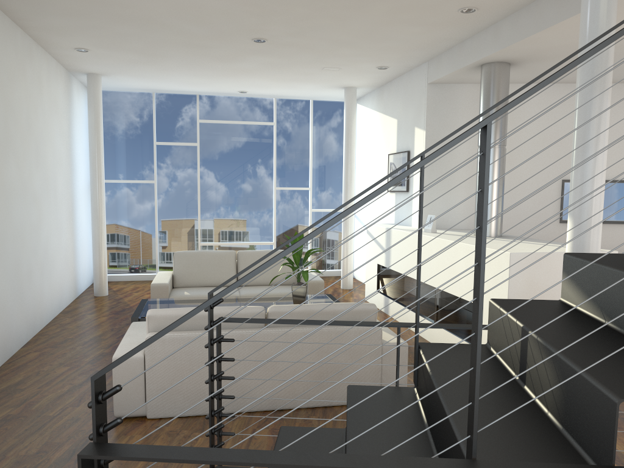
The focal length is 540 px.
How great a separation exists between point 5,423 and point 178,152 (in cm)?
477

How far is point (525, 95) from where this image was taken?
0.94 m

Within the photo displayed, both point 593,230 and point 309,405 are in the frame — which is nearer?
point 593,230

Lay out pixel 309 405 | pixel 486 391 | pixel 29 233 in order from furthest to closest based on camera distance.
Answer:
pixel 29 233 > pixel 309 405 > pixel 486 391

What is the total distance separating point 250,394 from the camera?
291cm

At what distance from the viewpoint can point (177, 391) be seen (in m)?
2.83

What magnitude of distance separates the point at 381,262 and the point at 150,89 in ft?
11.9

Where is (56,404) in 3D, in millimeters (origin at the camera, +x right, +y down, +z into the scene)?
(-1418, 870, 2997)

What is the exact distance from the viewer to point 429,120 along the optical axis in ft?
16.7

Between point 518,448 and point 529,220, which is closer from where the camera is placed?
point 518,448

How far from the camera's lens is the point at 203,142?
707cm

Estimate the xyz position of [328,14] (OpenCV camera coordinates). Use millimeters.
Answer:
(111, -1609, 3716)

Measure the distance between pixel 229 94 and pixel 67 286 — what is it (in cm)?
309

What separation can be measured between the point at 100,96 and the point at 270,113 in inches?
87.7

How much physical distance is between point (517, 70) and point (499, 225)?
131 cm

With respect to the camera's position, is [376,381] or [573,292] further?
[376,381]

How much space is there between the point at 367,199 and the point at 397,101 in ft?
16.7

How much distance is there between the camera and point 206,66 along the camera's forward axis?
5.33 metres

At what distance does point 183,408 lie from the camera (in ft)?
9.33

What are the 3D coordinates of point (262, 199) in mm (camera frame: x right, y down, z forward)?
(-664, -657, 7312)

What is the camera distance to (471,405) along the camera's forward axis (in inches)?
40.5

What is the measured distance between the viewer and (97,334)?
445cm

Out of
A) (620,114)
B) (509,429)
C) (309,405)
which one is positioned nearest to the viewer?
(509,429)
